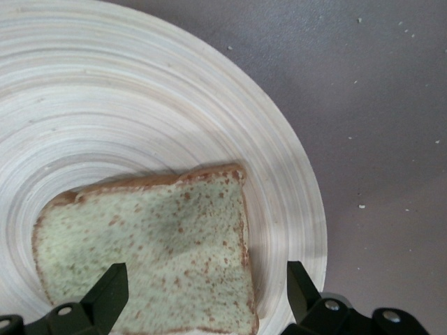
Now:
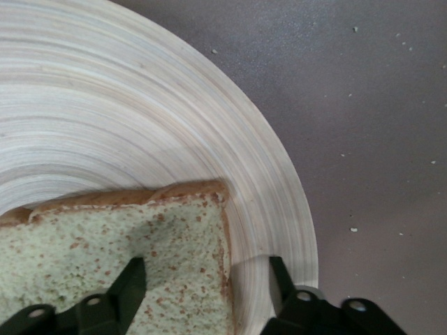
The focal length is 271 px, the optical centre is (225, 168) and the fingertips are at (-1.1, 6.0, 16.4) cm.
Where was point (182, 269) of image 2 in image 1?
[207, 243]
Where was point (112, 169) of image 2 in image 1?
[144, 156]
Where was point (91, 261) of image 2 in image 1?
[127, 236]
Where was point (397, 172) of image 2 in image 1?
[402, 152]
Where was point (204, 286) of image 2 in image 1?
[227, 258]
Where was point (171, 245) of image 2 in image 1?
[196, 221]
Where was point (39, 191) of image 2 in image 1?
[83, 177]
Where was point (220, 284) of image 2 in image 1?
[240, 255]
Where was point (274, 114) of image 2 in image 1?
[285, 103]
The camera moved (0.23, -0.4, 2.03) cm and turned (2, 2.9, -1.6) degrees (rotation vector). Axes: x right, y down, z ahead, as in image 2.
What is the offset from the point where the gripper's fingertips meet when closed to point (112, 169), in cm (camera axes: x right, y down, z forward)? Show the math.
Same point in image 1: (144, 156)
Lens distortion: small
With the camera's turn undone = (144, 156) rotated by (-2, -2.9, 1.6) degrees = (129, 163)
Parallax in x = 129 − 112 = 17 px
Pixels from centre = 129 − 225 = -96 px
Depth = (focal length × move right − pixels from centre × move ahead) / parallax = (271 × 0.23 − (-96) × 2.03) / 17 = (62.33 − (-194.88)) / 17 = 257.21 / 17 = 15.1 cm
Right of the camera = (x − centre x) × depth / focal length = (112 − 225) × 15.1 / 271 = -6.3 cm
Down from the camera = (y − centre y) × depth / focal length = (169 − 168) × 15.1 / 271 = 0.1 cm
From the fingertips = (right, down, depth) − fingertips = (-6.3, 0.1, 15.1) − (-1.1, 6.0, 16.4) = (-5.2, -5.9, -1.3) cm
Would closing now pinch that exact spot? no
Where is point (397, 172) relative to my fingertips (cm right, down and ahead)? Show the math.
Same point in image 1: (402, 152)
Lens distortion: small
With the camera's turn undone = (402, 152) rotated by (-2, -2.9, 1.6) degrees = (383, 166)
Parallax in x = 383 − 397 = -14 px
Pixels from centre = 383 − 225 = 158 px
Depth = (focal length × move right − pixels from centre × move ahead) / parallax = (271 × 0.23 − 158 × 2.03) / (-14) = (62.33 − 320.74) / (-14) = -258.41 / (-14) = 18.5 cm
Right of the camera ≈ 11.9 cm
Down from the camera ≈ 0.2 cm
From the fingertips = (right, down, depth) − fingertips = (11.9, 0.2, 18.5) − (-1.1, 6.0, 16.4) = (13.0, -5.8, 2.1) cm
Would closing now pinch that exact spot? no
